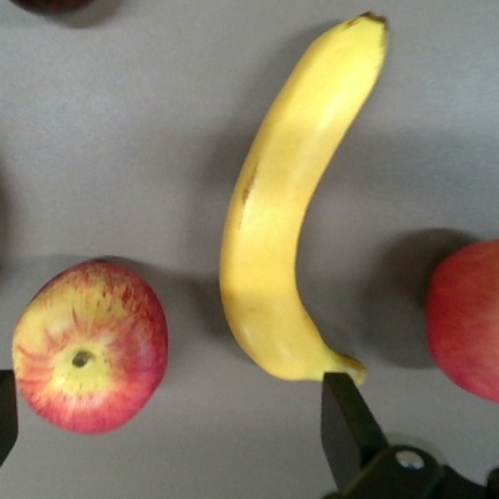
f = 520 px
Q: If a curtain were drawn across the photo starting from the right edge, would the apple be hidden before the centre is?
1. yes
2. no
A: 2
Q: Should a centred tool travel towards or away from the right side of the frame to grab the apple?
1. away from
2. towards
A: 1
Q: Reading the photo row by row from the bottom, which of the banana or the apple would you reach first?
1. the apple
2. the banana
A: 1
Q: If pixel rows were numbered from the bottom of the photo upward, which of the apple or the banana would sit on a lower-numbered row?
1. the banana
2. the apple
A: 2
